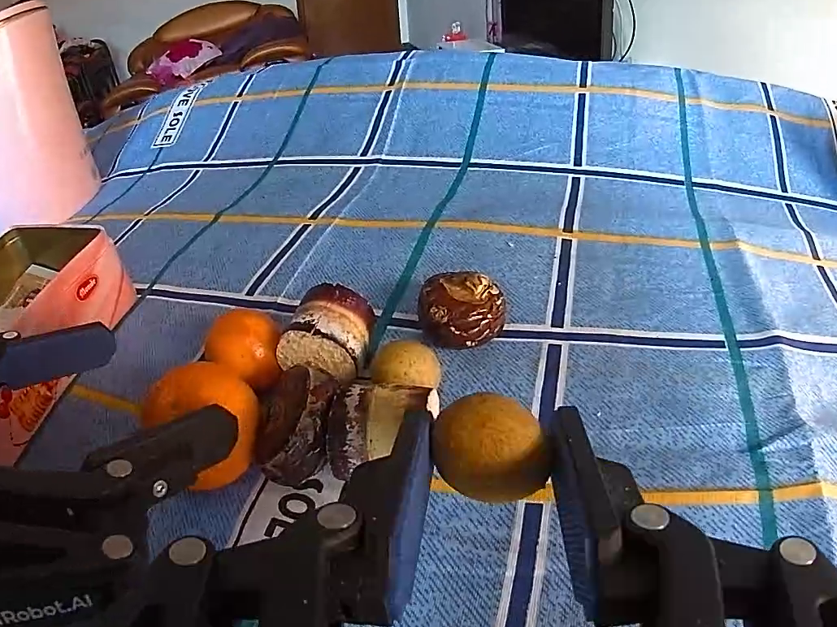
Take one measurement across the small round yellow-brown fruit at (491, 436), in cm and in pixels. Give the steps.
True size ≈ 2.6 cm
Edges: (491, 393), (491, 503)
Apparent size = 503 - 393 = 110 px
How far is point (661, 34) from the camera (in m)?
1.374
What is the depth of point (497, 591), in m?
0.129
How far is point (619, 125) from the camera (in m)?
0.347
